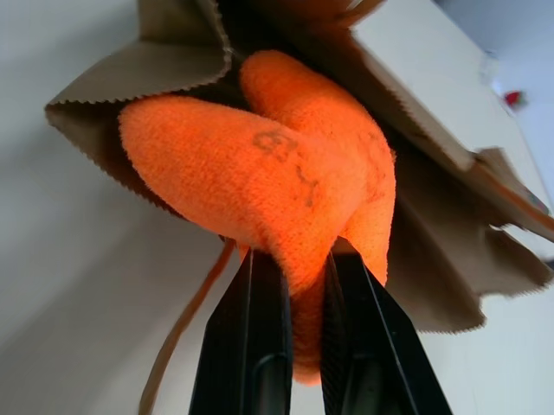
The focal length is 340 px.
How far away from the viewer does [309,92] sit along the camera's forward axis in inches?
4.41

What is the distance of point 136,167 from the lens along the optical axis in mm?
81

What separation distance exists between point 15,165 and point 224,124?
0.128 m

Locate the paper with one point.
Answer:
(433, 246)

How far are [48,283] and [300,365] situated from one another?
0.120m

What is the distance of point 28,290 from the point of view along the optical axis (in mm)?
139

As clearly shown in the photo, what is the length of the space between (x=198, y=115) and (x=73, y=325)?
4.55 inches

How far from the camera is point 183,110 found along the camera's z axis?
0.081 m

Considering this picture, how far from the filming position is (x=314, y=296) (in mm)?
76

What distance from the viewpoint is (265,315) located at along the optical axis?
61 millimetres

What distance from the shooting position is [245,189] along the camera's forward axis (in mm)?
71

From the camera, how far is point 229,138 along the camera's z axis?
7.5 centimetres

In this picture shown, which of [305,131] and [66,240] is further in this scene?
[66,240]

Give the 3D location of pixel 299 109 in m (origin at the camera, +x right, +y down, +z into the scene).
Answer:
(0.008, -0.030, 0.104)

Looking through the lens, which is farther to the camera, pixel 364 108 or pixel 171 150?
pixel 364 108

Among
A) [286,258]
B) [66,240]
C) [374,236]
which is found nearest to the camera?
[286,258]

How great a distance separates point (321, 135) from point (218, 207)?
3.7 cm

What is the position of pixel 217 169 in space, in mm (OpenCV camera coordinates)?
(-12, -8, 72)
